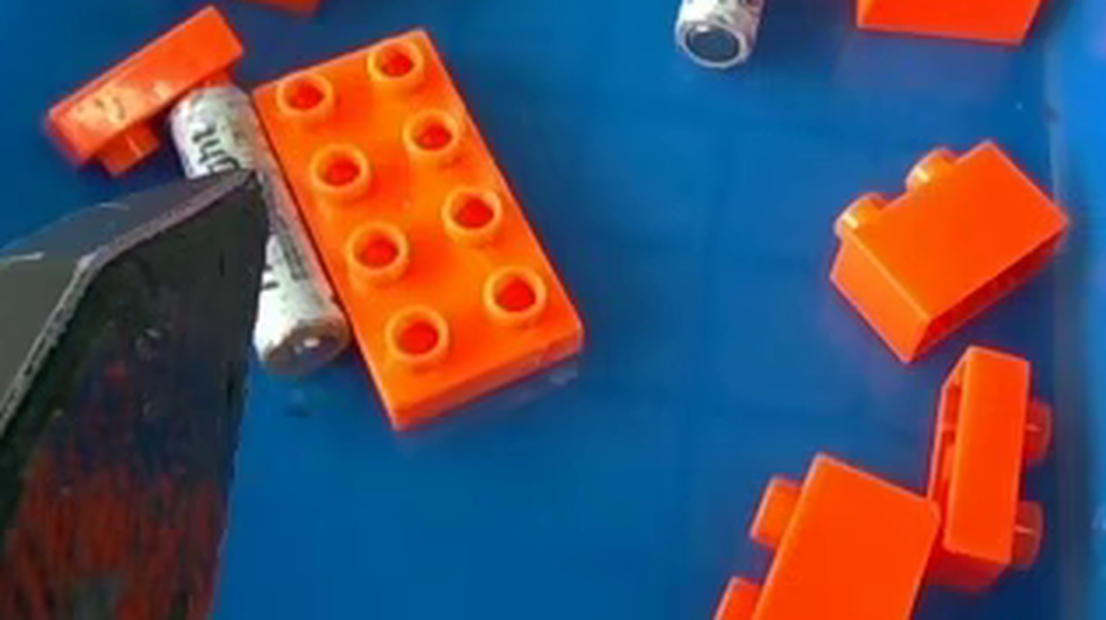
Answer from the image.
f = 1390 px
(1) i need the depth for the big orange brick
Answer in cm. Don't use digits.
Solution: twenty-one centimetres
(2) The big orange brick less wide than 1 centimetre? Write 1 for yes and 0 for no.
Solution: 0
